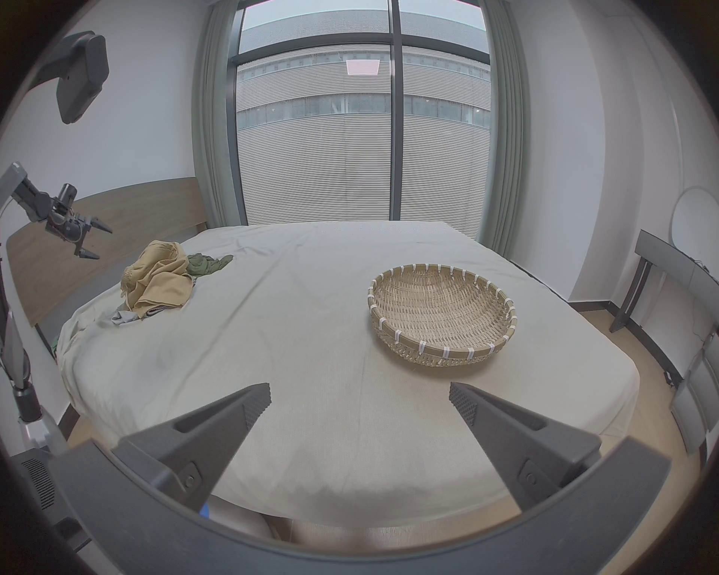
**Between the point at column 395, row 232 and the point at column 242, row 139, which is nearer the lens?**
the point at column 395, row 232

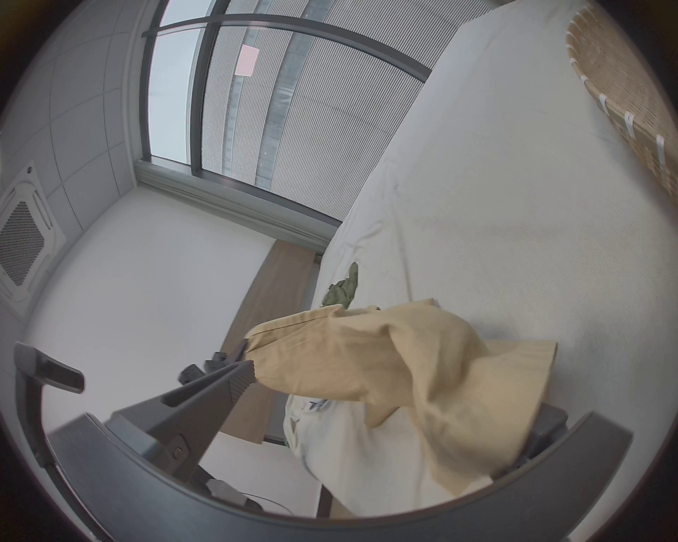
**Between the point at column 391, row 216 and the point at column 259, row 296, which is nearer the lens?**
the point at column 391, row 216

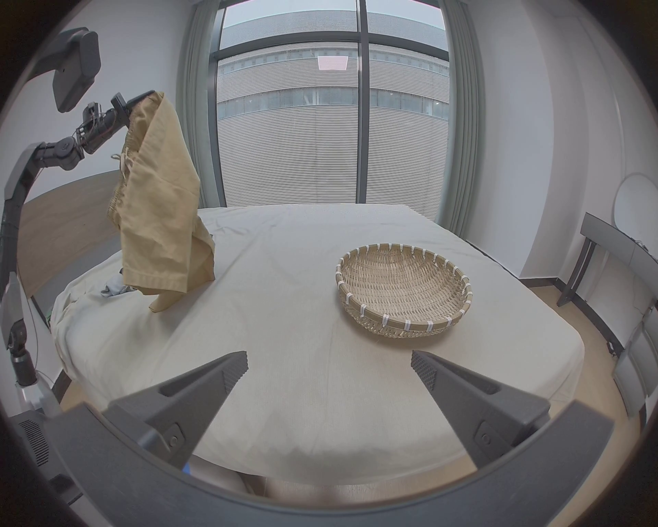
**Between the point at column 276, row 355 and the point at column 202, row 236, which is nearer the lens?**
the point at column 276, row 355

